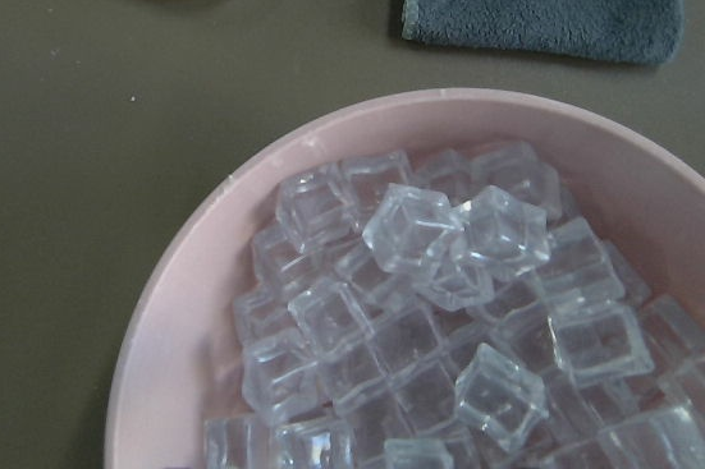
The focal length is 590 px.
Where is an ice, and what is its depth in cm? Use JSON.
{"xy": [498, 395], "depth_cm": 19.9}
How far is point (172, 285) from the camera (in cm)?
18.1
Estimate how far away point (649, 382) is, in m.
0.19
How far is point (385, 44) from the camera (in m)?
0.28
